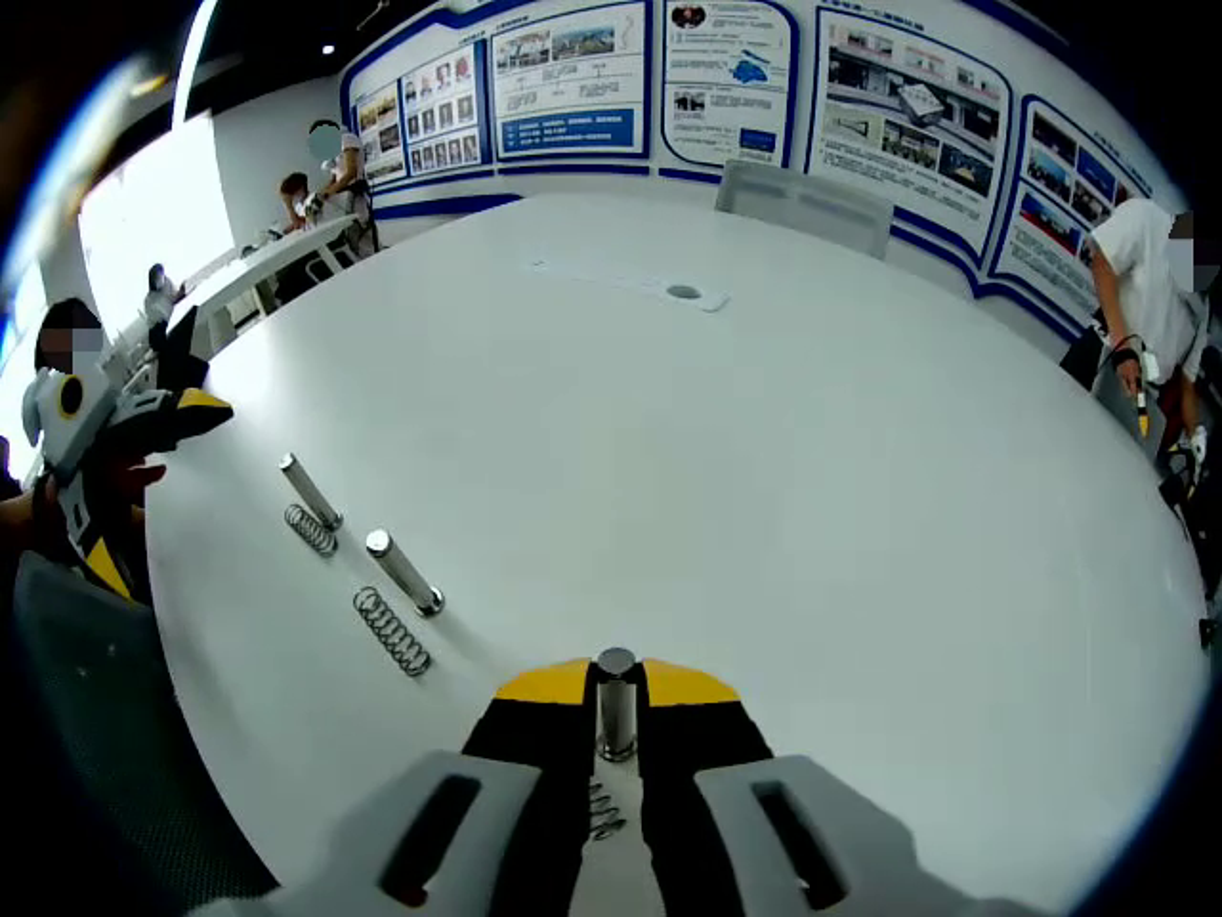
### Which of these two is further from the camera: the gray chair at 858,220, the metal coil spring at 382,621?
The gray chair

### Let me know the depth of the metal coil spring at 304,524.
19.9 centimeters

